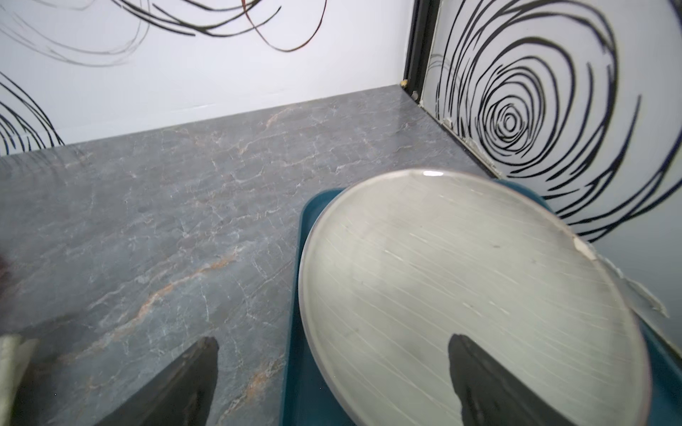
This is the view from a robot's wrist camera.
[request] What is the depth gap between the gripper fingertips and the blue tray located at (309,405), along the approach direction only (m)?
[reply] ~0.016 m
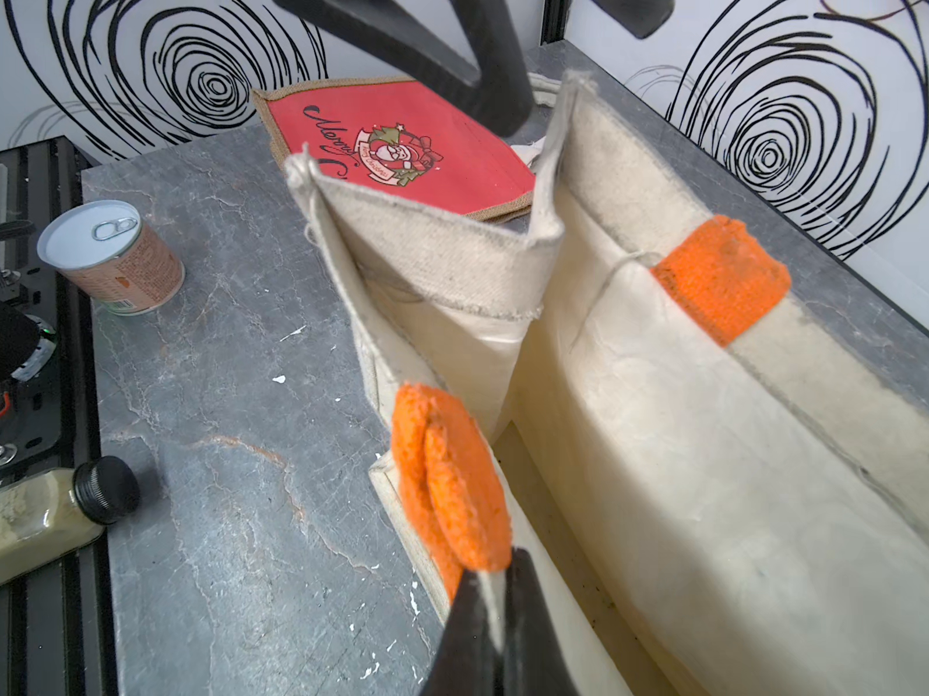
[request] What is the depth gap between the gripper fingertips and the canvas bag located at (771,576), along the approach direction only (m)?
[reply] ~0.031 m
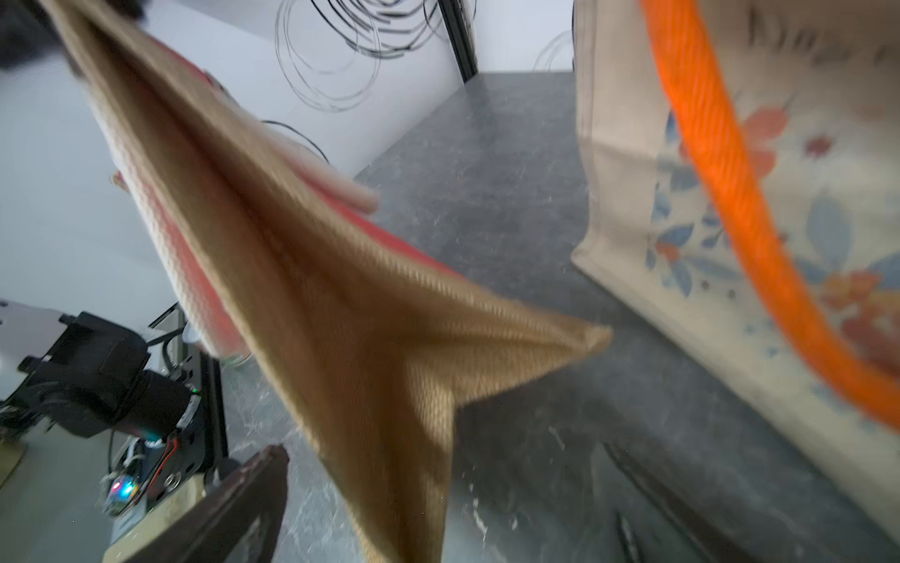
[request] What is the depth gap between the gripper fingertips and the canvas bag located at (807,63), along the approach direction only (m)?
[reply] ~0.076 m
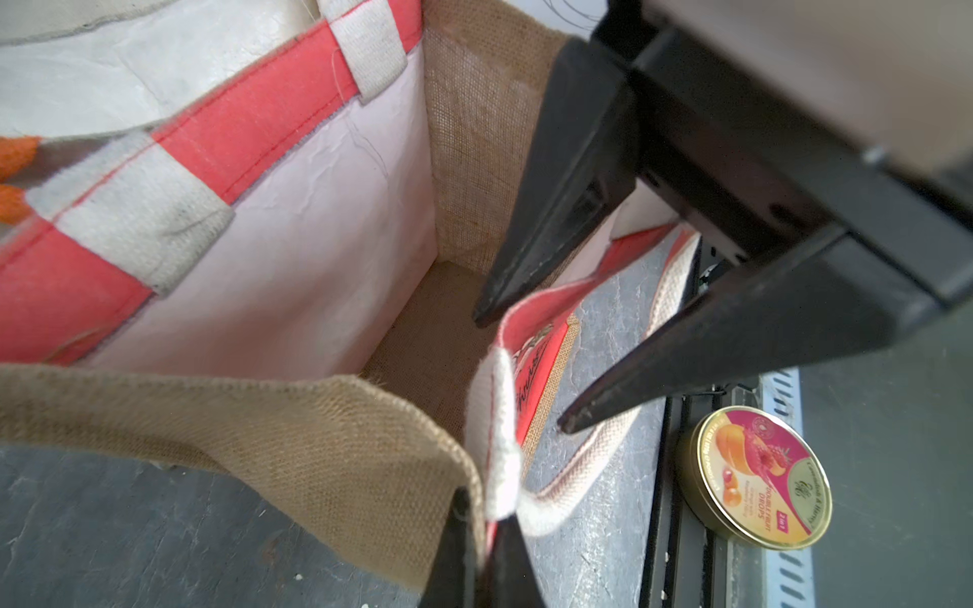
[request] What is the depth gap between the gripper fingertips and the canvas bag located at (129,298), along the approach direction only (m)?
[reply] ~0.031 m
